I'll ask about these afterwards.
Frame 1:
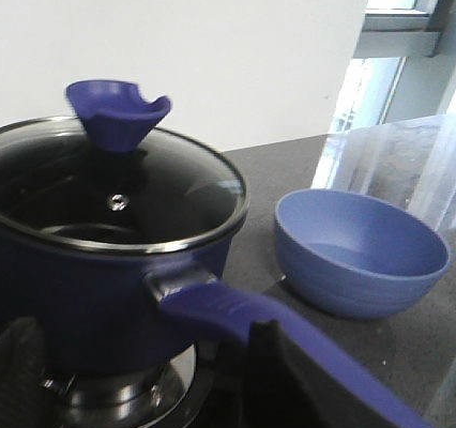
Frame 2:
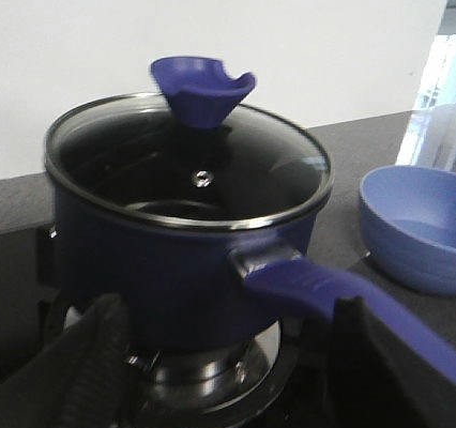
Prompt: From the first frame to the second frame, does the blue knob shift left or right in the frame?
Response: right

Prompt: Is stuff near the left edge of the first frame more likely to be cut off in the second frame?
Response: no

